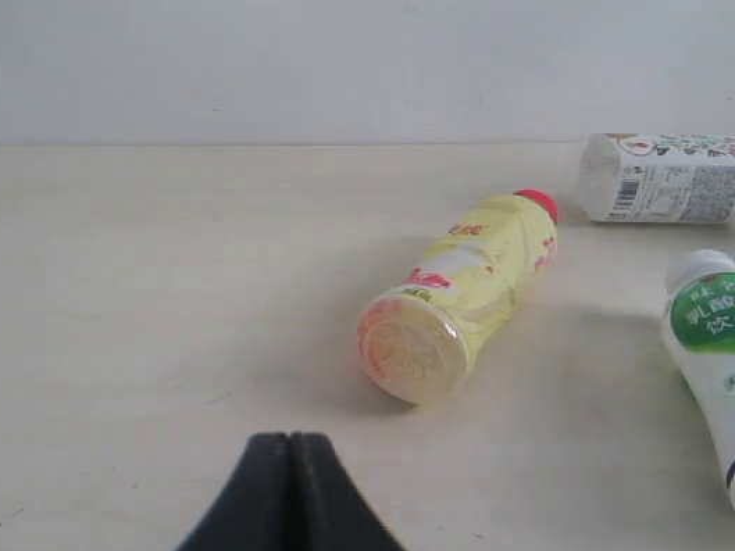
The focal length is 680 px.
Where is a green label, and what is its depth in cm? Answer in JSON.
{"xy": [702, 312], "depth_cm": 34.5}
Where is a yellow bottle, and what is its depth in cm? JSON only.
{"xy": [424, 329], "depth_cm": 32.5}
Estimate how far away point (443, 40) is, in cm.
62.1
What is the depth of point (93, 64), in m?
0.609
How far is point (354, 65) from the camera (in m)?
0.628
